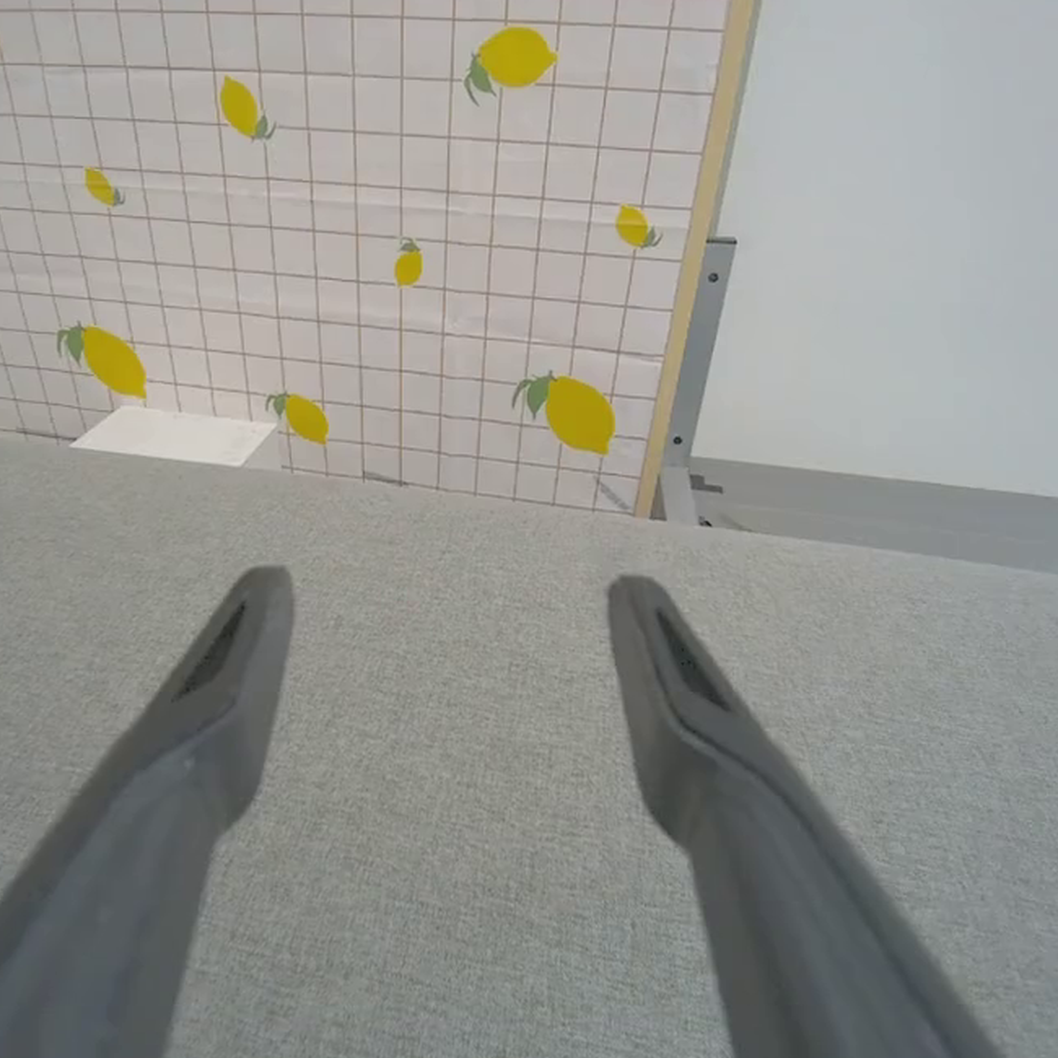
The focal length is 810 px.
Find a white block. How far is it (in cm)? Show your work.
Position in the image: (140, 430)
Opposite edges: (99, 426), (280, 447)
Size in the image = sqrt((280 - 99)^2 + (447 - 426)^2) = 182 px
Real size ≈ 23.1 cm
Depth = focal length * real size / size in the image = 810 * 23.1 / 182 = 102.8 cm
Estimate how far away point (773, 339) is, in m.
1.00
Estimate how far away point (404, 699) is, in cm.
30.5
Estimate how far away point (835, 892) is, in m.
0.07
